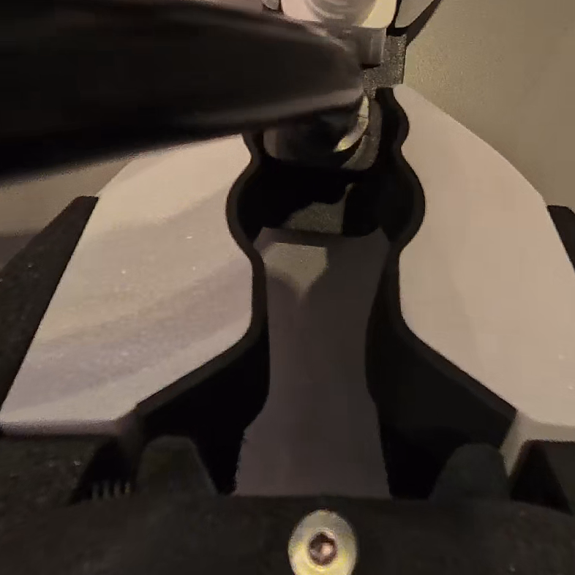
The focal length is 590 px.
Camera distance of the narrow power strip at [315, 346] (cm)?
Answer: Approximately 17.7 cm
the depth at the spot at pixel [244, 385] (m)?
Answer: Approximately 0.078 m
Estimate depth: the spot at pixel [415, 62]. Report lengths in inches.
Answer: Approximately 6.4 in
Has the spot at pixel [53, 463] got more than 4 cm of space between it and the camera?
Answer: Yes
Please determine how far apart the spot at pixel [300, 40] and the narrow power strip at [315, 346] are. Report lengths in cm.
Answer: Approximately 13.2 cm
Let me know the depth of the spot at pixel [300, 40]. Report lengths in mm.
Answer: Approximately 51 mm
